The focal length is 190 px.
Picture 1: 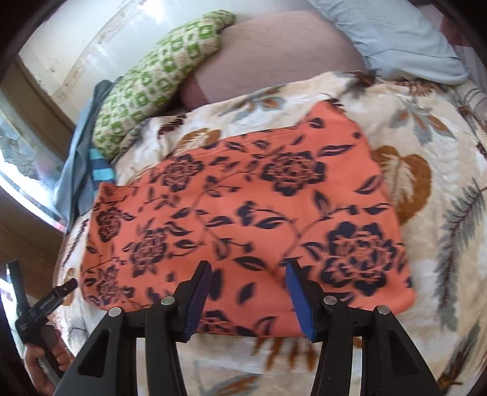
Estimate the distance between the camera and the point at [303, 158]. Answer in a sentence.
As far as I can tell, the point at [303, 158] is 21.3 cm from the camera.
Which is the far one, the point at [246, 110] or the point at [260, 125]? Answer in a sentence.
Given the point at [246, 110] and the point at [260, 125], the farther one from the lens is the point at [246, 110].
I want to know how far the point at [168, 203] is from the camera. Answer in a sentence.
The camera is separated from the point at [168, 203] by 25.5 cm.
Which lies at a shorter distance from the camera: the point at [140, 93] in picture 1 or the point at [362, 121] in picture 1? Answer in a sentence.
Of the point at [362, 121] in picture 1 and the point at [140, 93] in picture 1, the one nearer the lens is the point at [362, 121] in picture 1.
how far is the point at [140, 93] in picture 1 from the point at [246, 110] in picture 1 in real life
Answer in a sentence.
The Euclidean distance from the point at [246, 110] in picture 1 to the point at [140, 93] in picture 1 measures 29.9 cm.
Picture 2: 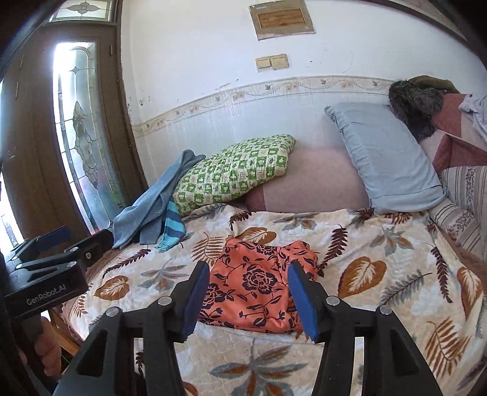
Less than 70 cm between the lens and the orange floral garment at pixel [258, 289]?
Yes
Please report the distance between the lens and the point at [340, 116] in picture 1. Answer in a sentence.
The distance from the camera to the point at [340, 116] in picture 1 is 19.4 cm.
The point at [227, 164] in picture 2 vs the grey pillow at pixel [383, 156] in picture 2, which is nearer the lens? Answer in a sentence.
Of the two, the point at [227, 164] in picture 2 and the grey pillow at pixel [383, 156] in picture 2, the one nearest the camera is the grey pillow at pixel [383, 156] in picture 2.
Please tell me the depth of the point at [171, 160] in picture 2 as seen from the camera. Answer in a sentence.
The estimated depth of the point at [171, 160] in picture 2 from the camera is 123.5 cm.
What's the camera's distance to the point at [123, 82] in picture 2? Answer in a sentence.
The camera is separated from the point at [123, 82] in picture 2 by 89.8 cm.
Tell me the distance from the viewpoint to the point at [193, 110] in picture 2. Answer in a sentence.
The distance between the lens and the point at [193, 110] in picture 2 is 101.4 cm.
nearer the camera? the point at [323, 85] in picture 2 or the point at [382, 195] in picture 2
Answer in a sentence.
When the point at [323, 85] in picture 2 and the point at [382, 195] in picture 2 are compared by distance to the camera, the closer is the point at [382, 195] in picture 2.
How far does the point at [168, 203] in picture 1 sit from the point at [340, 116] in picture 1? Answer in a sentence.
Between the point at [340, 116] in picture 1 and the point at [168, 203] in picture 1, the distance is 26.5 cm.
